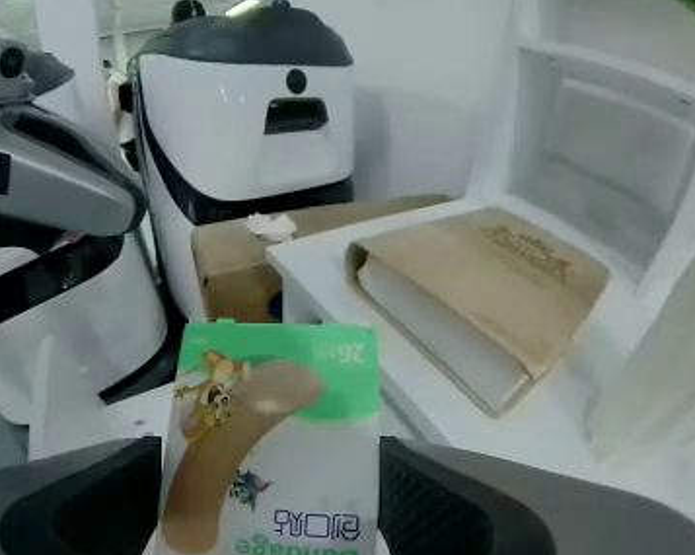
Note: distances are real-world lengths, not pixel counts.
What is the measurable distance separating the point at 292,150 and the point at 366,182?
40.1cm

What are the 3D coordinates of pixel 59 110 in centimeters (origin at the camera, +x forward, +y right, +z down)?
(33.9, -50.6, -32.9)

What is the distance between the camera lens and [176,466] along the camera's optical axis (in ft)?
0.22

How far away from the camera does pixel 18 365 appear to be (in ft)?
1.18

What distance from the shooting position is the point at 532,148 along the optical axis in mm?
500

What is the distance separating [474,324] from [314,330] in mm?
112

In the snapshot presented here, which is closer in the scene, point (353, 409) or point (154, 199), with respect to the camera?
point (353, 409)

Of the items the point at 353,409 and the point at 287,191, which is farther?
the point at 287,191

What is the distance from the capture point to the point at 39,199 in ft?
0.26

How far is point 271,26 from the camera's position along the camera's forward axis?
0.48 m

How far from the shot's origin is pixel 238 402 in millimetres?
79

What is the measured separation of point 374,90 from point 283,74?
405 millimetres

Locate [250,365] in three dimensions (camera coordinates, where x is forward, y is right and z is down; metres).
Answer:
(0.085, -0.029, 0.027)

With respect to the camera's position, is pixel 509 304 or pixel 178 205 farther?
pixel 178 205

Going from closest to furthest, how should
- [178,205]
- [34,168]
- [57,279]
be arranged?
[34,168] < [57,279] < [178,205]

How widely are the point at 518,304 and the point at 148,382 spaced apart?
888 mm

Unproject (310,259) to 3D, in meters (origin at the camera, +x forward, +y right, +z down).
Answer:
(0.287, -0.036, -0.017)

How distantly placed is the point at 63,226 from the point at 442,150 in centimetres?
81.8

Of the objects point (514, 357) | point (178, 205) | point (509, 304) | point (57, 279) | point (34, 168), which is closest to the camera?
point (34, 168)

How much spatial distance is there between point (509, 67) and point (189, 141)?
581 millimetres

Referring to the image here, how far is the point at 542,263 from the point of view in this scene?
9.38 inches

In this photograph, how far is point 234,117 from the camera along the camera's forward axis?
522 mm

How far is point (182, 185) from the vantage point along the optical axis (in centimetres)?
57.9
